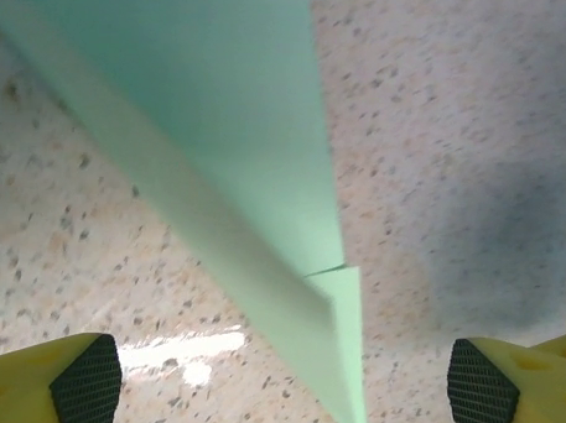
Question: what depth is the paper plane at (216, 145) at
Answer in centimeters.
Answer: Around 15.4 centimeters.

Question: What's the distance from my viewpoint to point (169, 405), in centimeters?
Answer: Around 16.4 centimeters.

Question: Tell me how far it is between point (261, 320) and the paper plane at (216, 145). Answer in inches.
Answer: Roughly 2.6 inches in a straight line.

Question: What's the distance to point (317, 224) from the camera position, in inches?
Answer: Its depth is about 7.2 inches.

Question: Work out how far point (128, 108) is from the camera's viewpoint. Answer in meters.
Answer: Roughly 0.137 meters.

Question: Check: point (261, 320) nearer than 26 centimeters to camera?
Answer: yep

